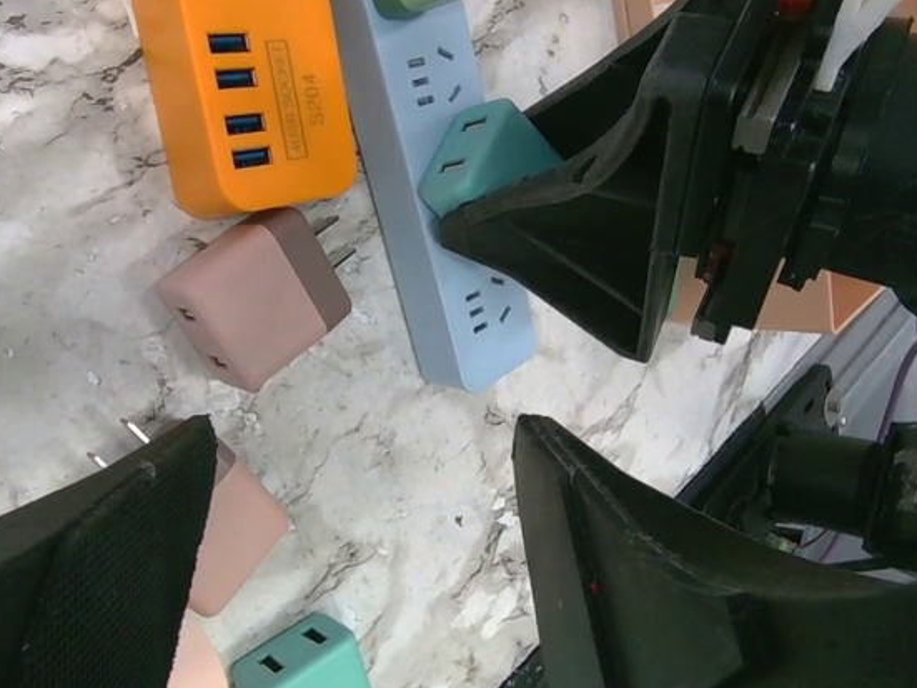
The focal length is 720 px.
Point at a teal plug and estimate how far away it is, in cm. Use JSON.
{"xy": [493, 152], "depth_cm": 23.4}
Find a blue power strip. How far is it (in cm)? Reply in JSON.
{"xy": [410, 60], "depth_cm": 24.1}
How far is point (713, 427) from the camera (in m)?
0.450
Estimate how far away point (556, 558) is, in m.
0.111
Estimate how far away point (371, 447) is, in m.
0.280
